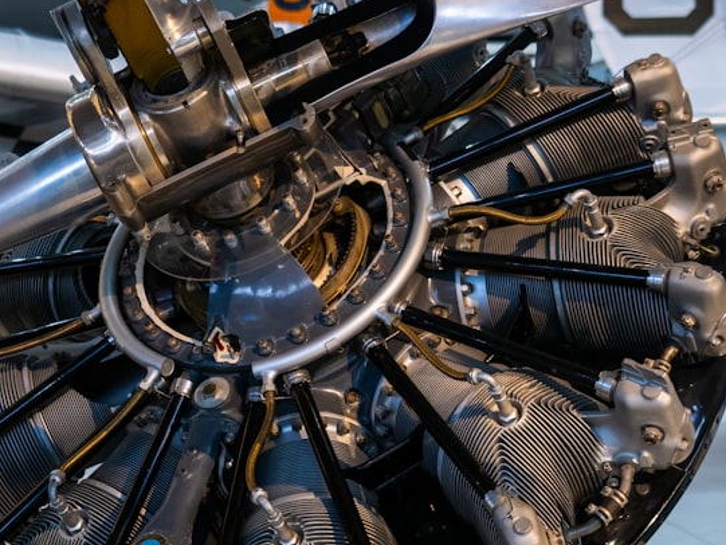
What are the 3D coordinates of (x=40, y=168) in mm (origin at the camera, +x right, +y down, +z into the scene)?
(-452, -146, 1780)

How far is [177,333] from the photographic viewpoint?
2.07 m

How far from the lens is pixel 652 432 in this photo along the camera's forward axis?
1.68m

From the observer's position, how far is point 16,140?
7154mm

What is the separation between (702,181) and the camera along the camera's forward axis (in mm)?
2002

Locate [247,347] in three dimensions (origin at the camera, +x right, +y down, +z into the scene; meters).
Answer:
(-0.18, 0.12, 1.97)

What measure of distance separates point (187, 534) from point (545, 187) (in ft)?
2.65

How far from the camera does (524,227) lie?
2089 mm

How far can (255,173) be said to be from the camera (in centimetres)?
183

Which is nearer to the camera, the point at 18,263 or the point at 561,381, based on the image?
the point at 561,381

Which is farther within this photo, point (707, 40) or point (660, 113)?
point (707, 40)

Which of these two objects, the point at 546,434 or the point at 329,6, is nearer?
the point at 546,434

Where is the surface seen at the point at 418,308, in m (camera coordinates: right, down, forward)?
(0.09, 0.06, 2.01)

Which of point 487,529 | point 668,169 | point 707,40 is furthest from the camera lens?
point 707,40

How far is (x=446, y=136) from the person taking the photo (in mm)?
2383

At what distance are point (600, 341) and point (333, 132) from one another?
1.83 feet

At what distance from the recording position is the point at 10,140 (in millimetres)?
7104

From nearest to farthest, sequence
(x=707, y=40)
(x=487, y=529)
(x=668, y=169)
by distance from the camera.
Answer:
(x=487, y=529), (x=668, y=169), (x=707, y=40)

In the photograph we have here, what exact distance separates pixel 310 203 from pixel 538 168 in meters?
0.45

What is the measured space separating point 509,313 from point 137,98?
0.68 m

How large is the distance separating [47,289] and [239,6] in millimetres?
8480

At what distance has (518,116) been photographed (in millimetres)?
2239

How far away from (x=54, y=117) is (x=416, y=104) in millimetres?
4713
